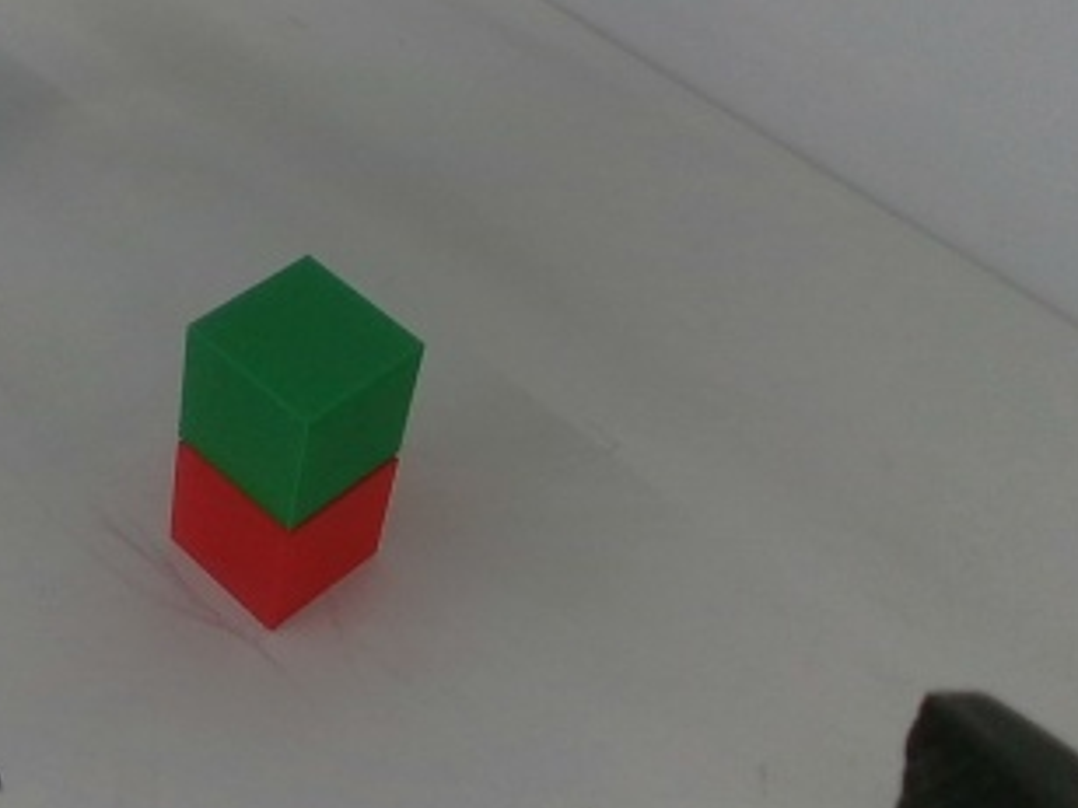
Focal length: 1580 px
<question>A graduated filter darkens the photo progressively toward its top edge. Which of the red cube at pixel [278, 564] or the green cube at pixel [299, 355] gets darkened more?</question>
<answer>the green cube</answer>
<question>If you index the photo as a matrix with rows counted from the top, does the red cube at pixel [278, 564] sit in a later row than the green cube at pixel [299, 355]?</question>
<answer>yes</answer>
